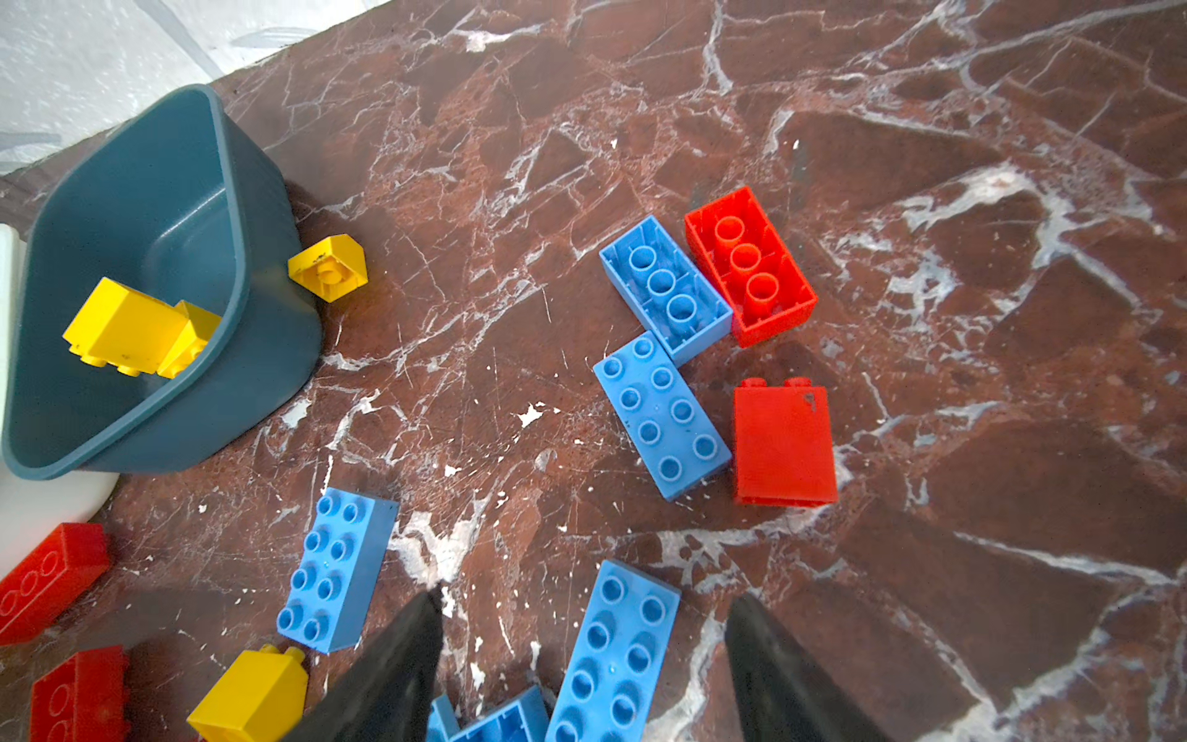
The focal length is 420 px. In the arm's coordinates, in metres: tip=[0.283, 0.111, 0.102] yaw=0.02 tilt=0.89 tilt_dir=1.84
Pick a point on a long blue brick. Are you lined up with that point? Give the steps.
Long blue brick: at (617, 648)
Spot straight below the gripper: (630, 587)
Gap right in the image: about -0.006 m
Gap up in the image: about -0.019 m
Image right, in the arm's axes = (cos(yaw), sin(yaw)) = (cos(0.02), sin(0.02)) = (1.000, 0.020)
Image up, in the arm's axes = (-sin(yaw), cos(yaw)) = (-0.020, 1.000)
Move = gap right * image right + gap up * image up = -0.006 * (1.000, 0.020) + (-0.019) * (-0.020, 1.000) = (-0.006, -0.019) m
Goal = tip + move = (0.283, 0.111) + (-0.006, -0.019) = (0.277, 0.092) m
Length of the move = sqrt((-0.006)^2 + (-0.019)^2) = 0.01992 m
Lined up (within 0.02 m)? 0.01992 < 0.02, so yes
